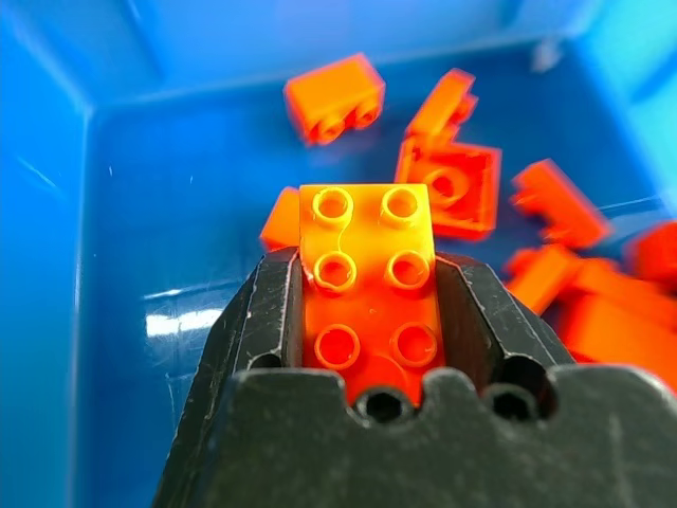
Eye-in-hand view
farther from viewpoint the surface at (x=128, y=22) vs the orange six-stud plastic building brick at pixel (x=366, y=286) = the surface at (x=128, y=22)
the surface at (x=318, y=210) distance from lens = 101 millimetres
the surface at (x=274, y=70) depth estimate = 165 millimetres
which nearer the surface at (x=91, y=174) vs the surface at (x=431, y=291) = the surface at (x=431, y=291)
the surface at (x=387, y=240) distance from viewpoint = 101 millimetres
